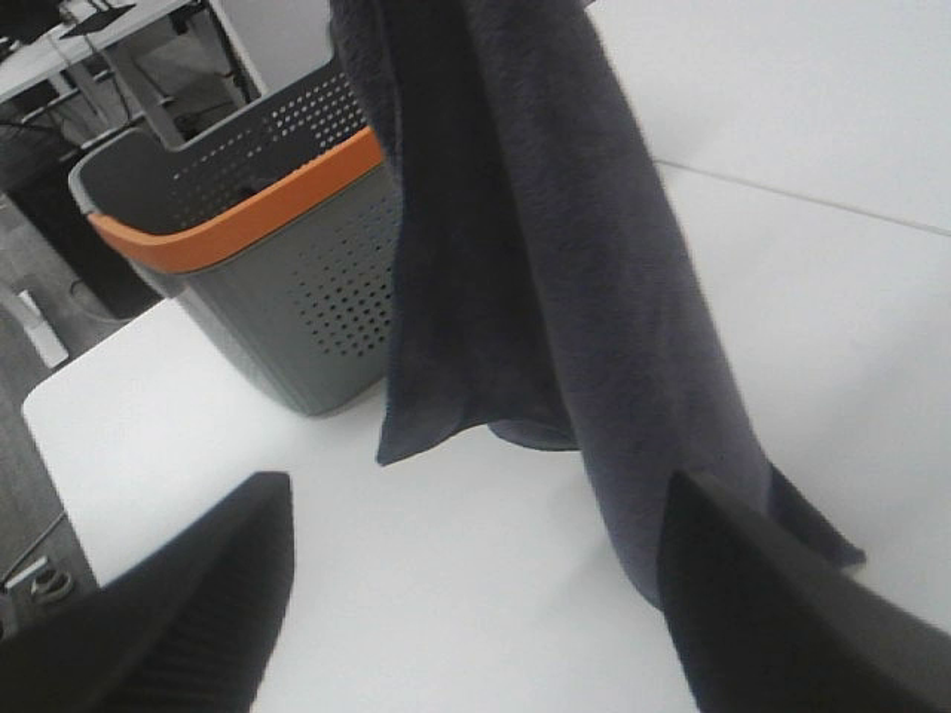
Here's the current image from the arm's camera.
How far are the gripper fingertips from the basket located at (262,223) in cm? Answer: 40.0 cm.
